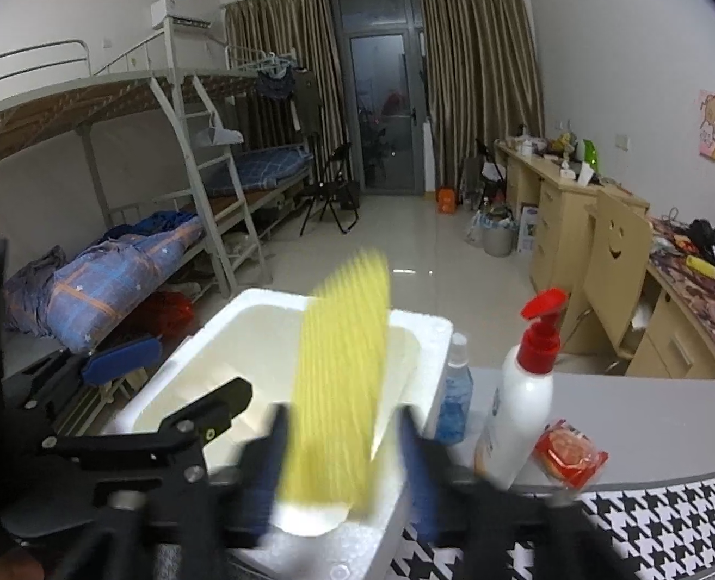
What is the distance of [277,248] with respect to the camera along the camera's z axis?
2.742m

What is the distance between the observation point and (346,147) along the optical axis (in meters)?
2.563

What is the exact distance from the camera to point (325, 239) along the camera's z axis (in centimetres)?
278.8

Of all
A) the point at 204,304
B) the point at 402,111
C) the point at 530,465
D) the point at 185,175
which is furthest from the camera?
the point at 402,111

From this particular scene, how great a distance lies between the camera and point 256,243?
207.1 centimetres

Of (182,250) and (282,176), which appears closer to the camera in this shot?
(182,250)

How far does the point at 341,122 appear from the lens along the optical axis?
333.0 cm

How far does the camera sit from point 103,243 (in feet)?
3.867

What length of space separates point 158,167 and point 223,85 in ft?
3.014

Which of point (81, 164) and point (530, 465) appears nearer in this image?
point (530, 465)

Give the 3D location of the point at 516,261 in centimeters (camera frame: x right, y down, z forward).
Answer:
(115.6, -23.4, 224.5)

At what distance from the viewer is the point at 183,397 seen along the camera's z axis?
19.4 cm

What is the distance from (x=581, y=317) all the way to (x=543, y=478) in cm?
117.9

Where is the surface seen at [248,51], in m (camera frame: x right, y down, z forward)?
(-1.177, -2.763, 2.937)

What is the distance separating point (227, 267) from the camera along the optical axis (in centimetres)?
176.4

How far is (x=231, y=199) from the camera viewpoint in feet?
8.625

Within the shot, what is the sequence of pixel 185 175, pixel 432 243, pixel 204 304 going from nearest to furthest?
pixel 204 304 < pixel 432 243 < pixel 185 175

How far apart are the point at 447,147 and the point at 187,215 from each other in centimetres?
265.1

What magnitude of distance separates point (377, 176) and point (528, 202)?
2.008 metres

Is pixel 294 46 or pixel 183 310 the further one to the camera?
pixel 294 46

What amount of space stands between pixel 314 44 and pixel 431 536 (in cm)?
391.6

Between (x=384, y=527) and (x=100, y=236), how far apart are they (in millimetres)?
2686

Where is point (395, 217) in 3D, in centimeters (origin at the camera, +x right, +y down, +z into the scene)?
(36.8, -69.6, 314.3)
